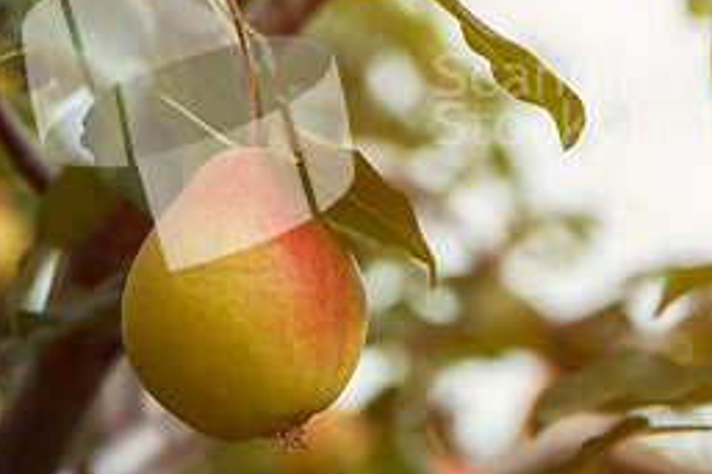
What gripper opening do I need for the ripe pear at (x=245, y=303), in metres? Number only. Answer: 0.064
